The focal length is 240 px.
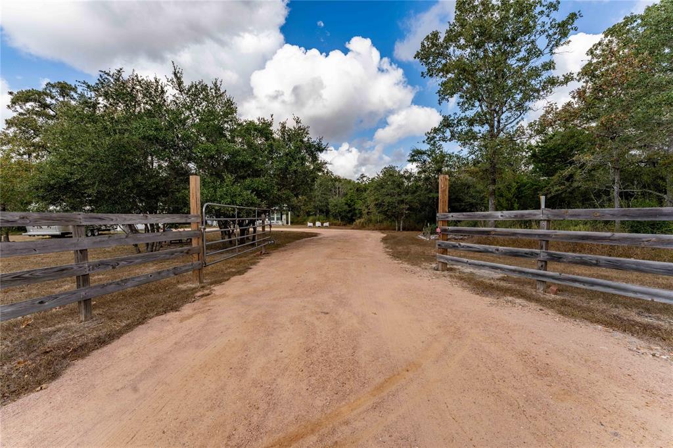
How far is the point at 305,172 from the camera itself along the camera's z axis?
11.3m

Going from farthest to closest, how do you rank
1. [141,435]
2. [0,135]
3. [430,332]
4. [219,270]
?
[0,135] → [219,270] → [430,332] → [141,435]

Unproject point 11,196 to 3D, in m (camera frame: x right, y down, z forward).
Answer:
(-16.99, -1.43, 12.46)

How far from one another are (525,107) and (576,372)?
1390 centimetres

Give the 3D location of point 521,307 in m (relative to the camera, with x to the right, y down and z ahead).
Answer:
(2.91, 1.32, 3.75)

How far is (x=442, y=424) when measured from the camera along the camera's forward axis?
1675mm

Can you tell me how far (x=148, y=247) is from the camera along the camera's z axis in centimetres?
986

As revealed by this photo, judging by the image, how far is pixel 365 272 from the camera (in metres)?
5.98

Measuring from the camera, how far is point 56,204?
29.6 feet

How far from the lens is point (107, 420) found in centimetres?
172

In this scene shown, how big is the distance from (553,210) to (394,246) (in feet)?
22.8

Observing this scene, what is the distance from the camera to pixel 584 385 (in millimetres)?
2049

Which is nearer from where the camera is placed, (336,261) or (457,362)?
(457,362)

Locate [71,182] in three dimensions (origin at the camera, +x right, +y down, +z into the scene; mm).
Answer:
(-9379, -1480, 8453)

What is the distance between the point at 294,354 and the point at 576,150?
23.3 meters

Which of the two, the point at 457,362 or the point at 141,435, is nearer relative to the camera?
the point at 141,435

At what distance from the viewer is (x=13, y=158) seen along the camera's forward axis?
577 inches

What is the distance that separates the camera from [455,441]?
1544 mm

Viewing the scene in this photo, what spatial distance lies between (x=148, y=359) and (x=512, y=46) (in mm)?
17461

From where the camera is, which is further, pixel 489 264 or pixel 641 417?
pixel 489 264

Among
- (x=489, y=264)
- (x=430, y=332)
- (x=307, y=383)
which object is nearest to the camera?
(x=307, y=383)

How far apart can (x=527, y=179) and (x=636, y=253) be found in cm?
1749

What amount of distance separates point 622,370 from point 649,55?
12.6m
